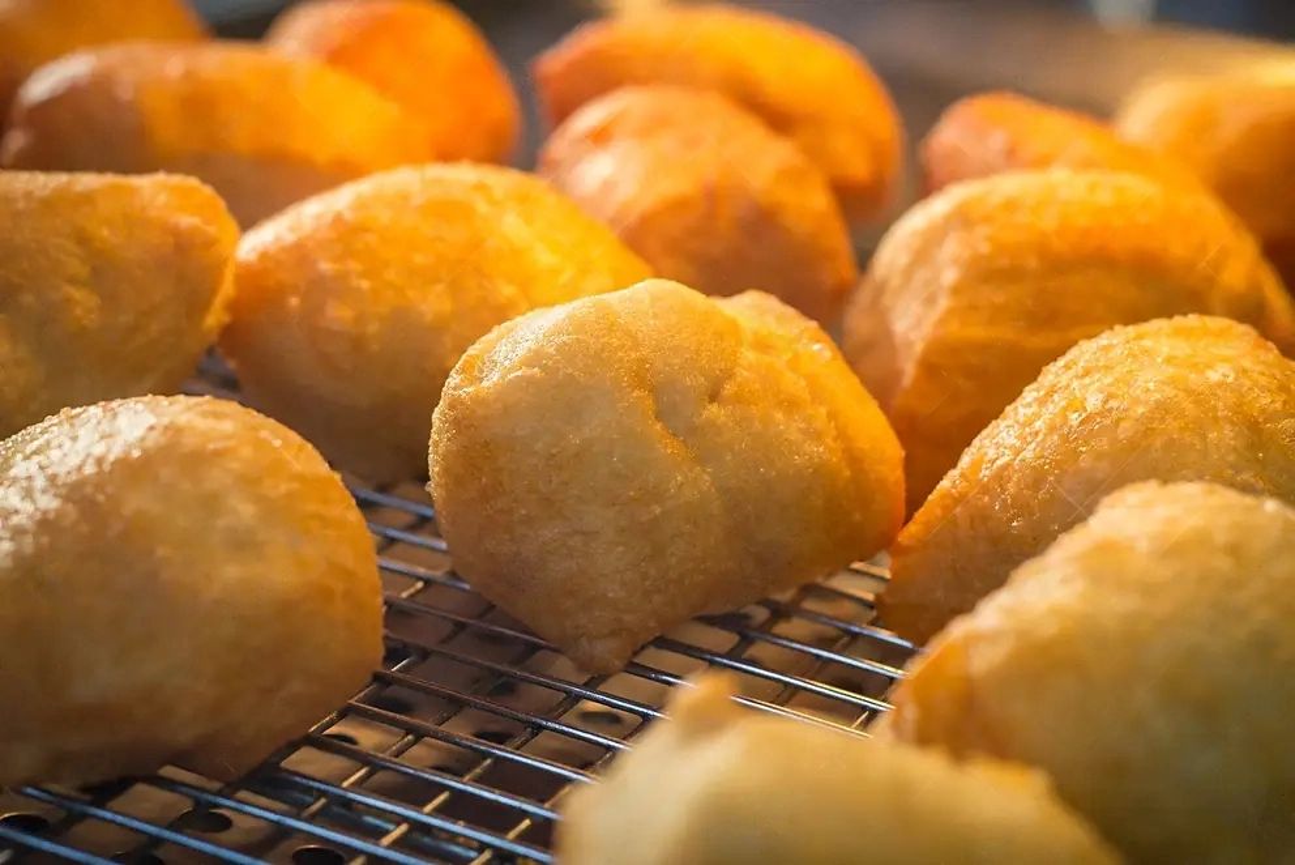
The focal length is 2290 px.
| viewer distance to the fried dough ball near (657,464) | 33.9 cm. |
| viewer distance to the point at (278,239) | 39.6 cm. |
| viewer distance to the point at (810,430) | 35.7 cm. |
